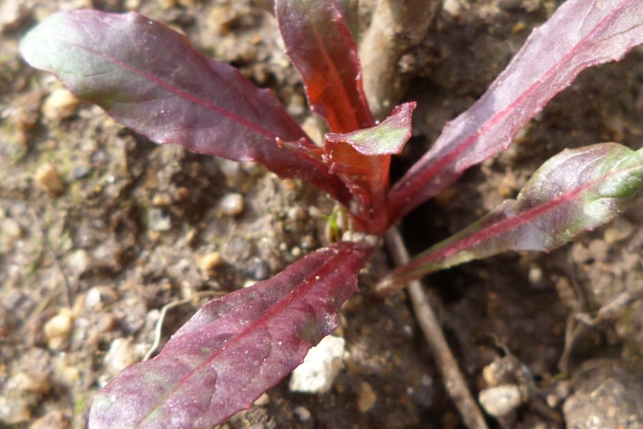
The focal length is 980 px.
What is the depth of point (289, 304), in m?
0.105
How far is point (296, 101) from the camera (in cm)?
13.6
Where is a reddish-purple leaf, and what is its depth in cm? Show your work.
Location: (174, 91)
Endpoints: (39, 25), (346, 191)
Span in the image = sqrt((346 - 39)^2 + (191 - 25)^2) = 349 px
True span ≈ 4.0 cm
Distance from the camera = focal length * true span / span in the image = 980 * 4.0 / 349 = 11.2 cm
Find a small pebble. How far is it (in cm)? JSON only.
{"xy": [319, 367], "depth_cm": 11.6}
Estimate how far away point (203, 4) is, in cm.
14.2
